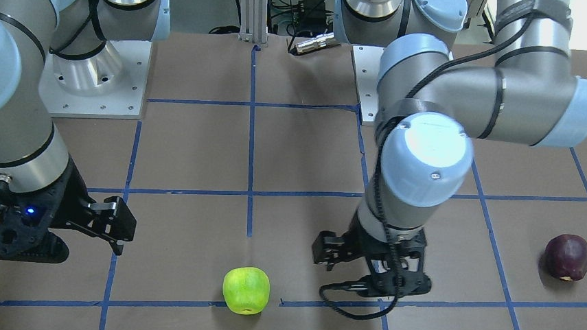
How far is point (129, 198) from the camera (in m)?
0.952
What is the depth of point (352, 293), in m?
0.871
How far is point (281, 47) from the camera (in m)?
1.182
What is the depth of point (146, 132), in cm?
103.9
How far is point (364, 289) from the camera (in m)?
0.874
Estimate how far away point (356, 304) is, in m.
0.861
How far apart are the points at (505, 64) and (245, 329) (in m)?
0.561
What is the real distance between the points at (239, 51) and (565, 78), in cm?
80.5
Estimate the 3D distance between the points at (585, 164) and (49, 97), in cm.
118.5
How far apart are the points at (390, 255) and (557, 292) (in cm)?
31.8
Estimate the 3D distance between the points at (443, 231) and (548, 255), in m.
0.190
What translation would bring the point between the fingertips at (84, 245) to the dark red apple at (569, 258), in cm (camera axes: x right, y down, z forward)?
77.3, 3.0, 23.2
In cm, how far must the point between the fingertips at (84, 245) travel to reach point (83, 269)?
26.9
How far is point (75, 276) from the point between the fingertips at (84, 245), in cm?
27.1
